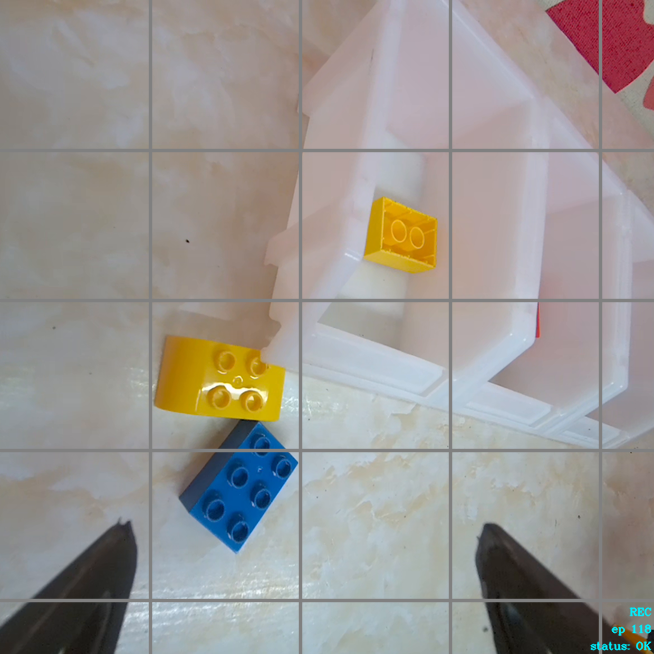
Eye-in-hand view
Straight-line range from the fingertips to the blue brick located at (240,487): 8.4 cm.
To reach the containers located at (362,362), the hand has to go right.
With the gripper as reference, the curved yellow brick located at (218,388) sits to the left.
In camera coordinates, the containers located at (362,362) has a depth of 19.2 cm.
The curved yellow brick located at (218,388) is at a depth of 17.0 cm.
